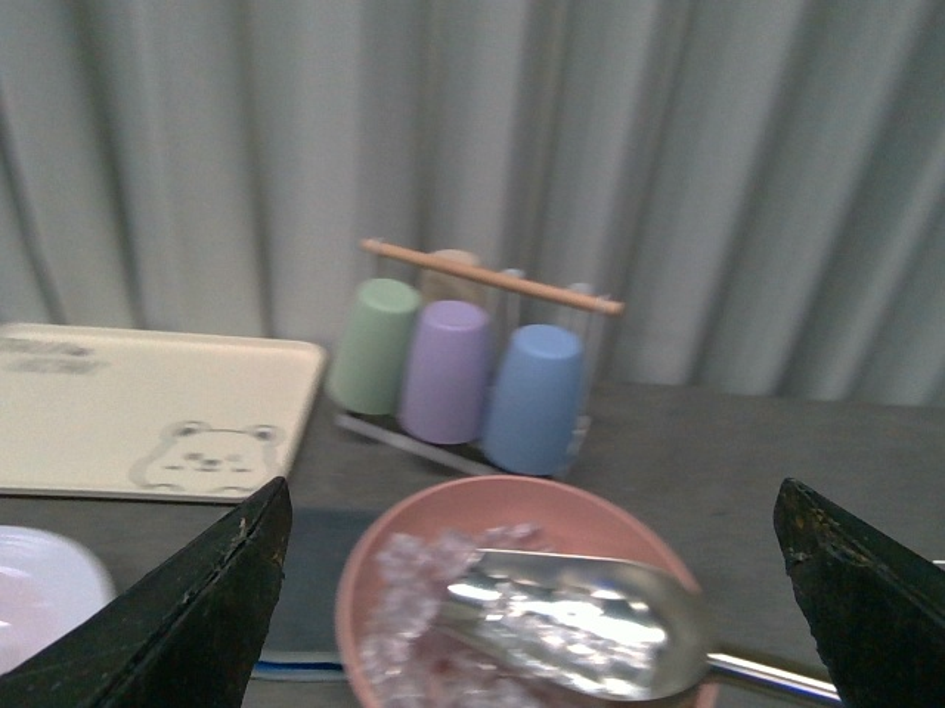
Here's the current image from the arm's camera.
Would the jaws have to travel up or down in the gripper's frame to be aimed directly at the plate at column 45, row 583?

down

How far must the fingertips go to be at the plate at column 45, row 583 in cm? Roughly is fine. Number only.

42

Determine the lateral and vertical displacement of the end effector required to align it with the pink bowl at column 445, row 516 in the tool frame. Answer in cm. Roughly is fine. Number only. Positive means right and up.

[-3, -22]

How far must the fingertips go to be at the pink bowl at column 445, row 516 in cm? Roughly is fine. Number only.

30

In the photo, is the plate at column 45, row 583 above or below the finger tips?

below

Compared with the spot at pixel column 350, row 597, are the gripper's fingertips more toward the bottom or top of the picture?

top

